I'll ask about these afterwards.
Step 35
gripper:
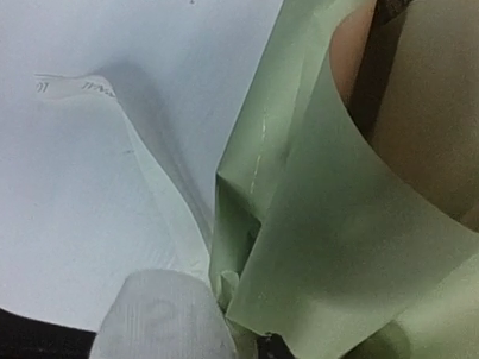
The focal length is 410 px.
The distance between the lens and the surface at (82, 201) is 30 cm.
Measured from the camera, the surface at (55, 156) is 31 cm away.
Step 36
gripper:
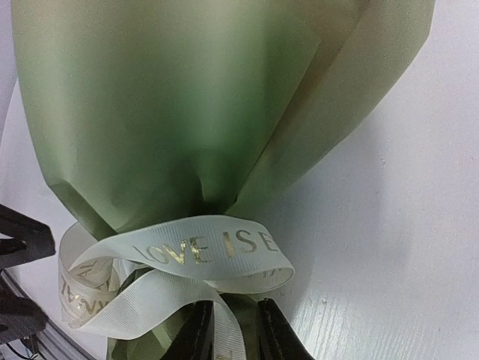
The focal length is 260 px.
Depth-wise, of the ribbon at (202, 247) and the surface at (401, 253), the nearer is the ribbon at (202, 247).
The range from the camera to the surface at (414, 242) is 12 cm.
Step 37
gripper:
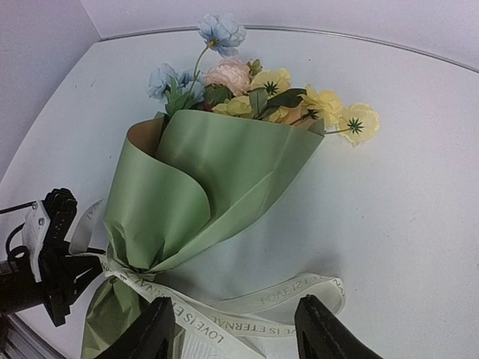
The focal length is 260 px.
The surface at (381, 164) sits 32 cm from the camera.
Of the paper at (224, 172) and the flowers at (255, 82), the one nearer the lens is the paper.
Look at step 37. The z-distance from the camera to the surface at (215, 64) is 47 cm.
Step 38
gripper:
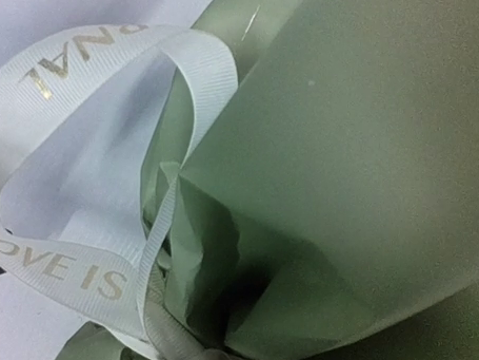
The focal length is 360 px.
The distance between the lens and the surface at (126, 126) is 17 cm.
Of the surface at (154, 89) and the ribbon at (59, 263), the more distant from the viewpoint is the surface at (154, 89).
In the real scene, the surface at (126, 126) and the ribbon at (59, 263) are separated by 9 cm, point to point.
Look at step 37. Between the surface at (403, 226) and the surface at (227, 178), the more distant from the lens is the surface at (403, 226).
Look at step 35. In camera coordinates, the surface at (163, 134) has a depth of 28 cm.
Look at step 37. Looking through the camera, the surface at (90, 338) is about 22 cm away.
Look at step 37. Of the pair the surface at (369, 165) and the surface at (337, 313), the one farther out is the surface at (369, 165).
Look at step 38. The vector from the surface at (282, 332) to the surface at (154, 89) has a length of 13 cm.
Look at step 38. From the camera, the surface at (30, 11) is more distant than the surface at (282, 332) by 11 cm.
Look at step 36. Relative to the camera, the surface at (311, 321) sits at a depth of 14 cm.
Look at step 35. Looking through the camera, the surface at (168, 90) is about 28 cm away.
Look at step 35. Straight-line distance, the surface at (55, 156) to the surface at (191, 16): 16 cm.
